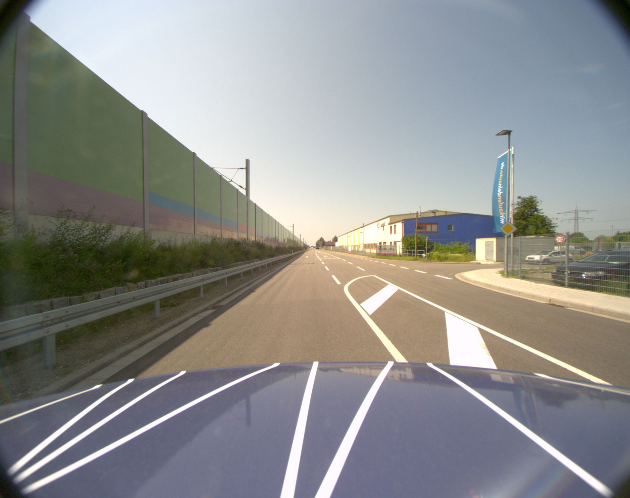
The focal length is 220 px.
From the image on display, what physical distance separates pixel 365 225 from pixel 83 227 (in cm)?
6432

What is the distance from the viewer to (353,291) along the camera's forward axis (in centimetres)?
839

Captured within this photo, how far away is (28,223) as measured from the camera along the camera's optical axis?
5139mm

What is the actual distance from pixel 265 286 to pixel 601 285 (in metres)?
12.1

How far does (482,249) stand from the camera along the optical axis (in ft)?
91.1

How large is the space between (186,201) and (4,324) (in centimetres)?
908

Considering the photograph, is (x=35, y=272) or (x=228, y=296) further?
(x=228, y=296)

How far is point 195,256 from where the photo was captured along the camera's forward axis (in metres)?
9.55

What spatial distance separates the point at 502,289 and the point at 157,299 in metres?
11.8

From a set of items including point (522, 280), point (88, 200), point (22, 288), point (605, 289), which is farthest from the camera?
point (522, 280)

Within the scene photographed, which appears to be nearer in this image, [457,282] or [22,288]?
[22,288]

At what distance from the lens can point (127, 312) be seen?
4.05 metres

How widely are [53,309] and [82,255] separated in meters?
1.76

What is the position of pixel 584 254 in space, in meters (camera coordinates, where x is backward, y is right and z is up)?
(-7.56, 9.18, -0.12)

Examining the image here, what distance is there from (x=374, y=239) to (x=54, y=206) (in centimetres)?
5584

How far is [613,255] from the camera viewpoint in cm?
688

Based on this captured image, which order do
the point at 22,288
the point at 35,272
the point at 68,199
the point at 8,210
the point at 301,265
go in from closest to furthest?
the point at 22,288 → the point at 35,272 → the point at 8,210 → the point at 68,199 → the point at 301,265

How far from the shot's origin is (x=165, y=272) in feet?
27.3

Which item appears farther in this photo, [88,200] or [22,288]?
[88,200]

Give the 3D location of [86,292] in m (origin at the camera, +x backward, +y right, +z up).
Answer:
(-5.13, -5.33, -0.94)

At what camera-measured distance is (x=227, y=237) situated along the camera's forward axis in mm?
17272

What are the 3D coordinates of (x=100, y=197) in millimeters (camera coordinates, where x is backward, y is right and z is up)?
(-6919, -6749, 1691)

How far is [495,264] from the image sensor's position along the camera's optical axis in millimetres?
25049
